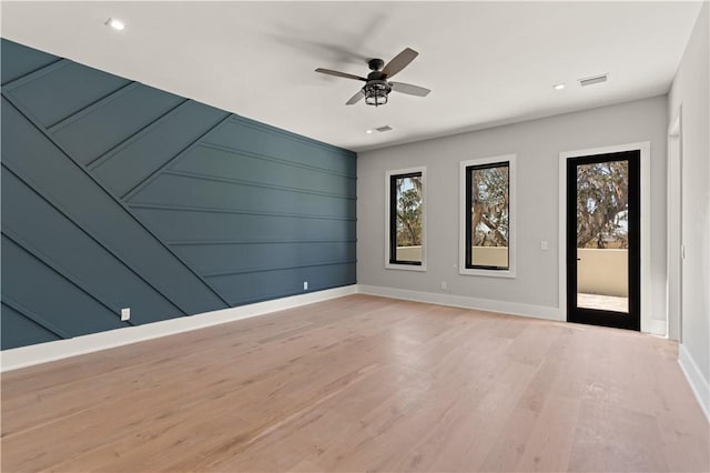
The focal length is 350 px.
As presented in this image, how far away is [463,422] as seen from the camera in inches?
88.5

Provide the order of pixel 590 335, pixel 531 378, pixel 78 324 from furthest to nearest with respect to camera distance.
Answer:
pixel 590 335 → pixel 78 324 → pixel 531 378

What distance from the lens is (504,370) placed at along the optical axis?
312 cm

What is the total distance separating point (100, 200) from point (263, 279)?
239cm

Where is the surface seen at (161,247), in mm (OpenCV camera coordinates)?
(-2322, 126, 4188)

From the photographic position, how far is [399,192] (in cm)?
695

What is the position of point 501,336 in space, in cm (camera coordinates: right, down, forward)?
(175, 120, 416)

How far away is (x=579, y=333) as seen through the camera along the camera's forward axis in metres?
4.33

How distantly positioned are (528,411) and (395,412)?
0.91 meters

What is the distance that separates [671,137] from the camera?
13.1ft

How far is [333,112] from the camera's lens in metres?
4.93

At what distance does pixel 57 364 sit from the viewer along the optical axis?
324 cm

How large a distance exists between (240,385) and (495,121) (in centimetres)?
494

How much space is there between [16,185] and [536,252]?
243 inches

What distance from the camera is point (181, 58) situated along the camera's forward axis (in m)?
3.43

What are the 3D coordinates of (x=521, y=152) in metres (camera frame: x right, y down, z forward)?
(2.56, -1.28, 5.35)

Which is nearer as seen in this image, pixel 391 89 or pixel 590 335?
pixel 391 89

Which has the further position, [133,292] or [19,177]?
[133,292]

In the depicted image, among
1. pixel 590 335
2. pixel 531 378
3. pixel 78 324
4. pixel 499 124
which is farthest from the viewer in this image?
pixel 499 124

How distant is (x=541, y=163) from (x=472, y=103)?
1503 millimetres

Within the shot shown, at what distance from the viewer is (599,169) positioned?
188 inches

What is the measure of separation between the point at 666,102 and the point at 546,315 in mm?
3083

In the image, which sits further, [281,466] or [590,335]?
[590,335]
